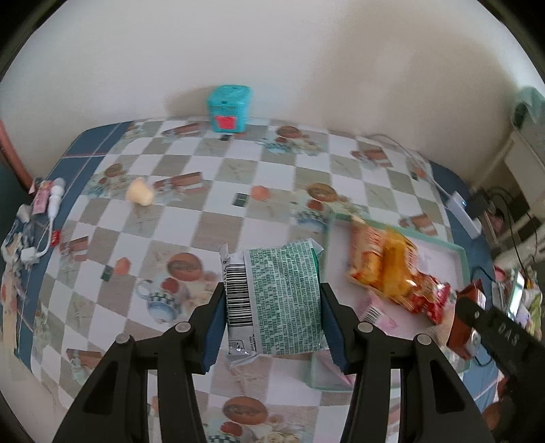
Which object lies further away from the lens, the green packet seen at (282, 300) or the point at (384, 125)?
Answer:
The point at (384, 125) lies farther out.
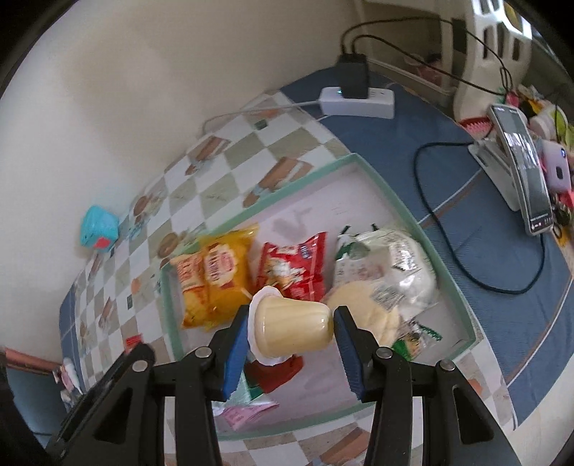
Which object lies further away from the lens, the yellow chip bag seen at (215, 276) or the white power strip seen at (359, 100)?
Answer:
The white power strip lies farther out.
